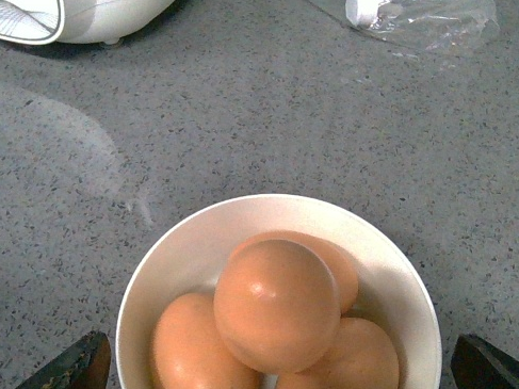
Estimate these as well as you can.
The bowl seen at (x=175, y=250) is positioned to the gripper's left.
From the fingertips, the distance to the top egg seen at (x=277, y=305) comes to 0.9 in.
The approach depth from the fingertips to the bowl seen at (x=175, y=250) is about 2.9 in.
